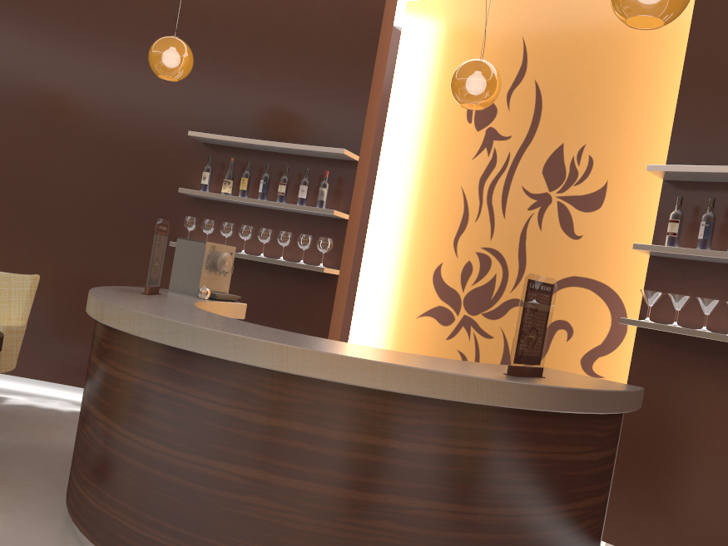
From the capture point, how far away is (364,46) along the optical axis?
5.60 meters

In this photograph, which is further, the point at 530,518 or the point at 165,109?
the point at 165,109

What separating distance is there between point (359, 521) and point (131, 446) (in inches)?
39.1

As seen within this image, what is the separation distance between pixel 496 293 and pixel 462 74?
192 centimetres

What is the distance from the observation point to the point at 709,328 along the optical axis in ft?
13.2

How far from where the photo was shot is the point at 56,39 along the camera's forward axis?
20.0ft

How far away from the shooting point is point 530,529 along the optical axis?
287cm

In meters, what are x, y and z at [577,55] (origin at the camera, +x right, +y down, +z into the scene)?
(1.58, -1.61, 5.48)

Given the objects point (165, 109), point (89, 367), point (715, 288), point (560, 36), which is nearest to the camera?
point (89, 367)

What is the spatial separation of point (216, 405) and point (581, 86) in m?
3.90

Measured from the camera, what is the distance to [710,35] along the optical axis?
4237mm

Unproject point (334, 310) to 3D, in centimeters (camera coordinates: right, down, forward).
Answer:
(-22, 28, 557)

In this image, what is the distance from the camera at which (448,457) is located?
2.71 meters

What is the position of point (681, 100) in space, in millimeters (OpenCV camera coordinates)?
(1842, -1002, 4297)

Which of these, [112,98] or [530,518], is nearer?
[530,518]

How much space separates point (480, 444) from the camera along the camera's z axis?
2741mm

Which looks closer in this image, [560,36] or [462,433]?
[462,433]

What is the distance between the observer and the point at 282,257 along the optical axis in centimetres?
560

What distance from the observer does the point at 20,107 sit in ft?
19.9

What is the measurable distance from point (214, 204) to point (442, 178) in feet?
6.08

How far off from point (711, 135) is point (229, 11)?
378 cm

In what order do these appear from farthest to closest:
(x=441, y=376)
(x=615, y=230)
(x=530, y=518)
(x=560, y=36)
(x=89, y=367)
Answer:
(x=560, y=36)
(x=615, y=230)
(x=89, y=367)
(x=530, y=518)
(x=441, y=376)

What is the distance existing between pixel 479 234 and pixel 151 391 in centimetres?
344
